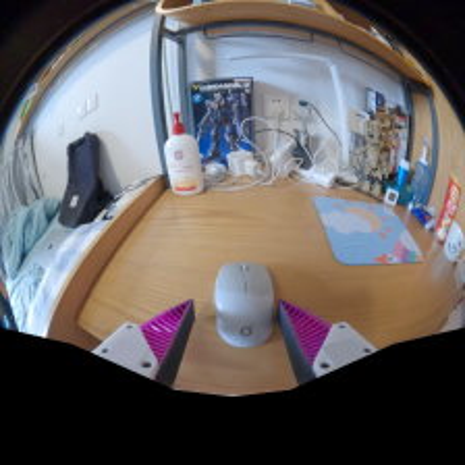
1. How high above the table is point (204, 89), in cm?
Its height is 26.9 centimeters.
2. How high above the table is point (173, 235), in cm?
Its height is 0.0 centimeters.
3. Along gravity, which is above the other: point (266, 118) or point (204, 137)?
It's point (266, 118).
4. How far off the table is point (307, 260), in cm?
It's 0.0 centimeters up.
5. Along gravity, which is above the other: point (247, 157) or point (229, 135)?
Point (229, 135) is higher.
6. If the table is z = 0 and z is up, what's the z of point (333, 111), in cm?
It's 21.9 centimeters up.
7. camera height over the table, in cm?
The camera is at 19.8 centimeters.
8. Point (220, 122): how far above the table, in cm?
Its height is 15.4 centimeters.
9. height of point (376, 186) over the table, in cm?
It's 2.7 centimeters up.
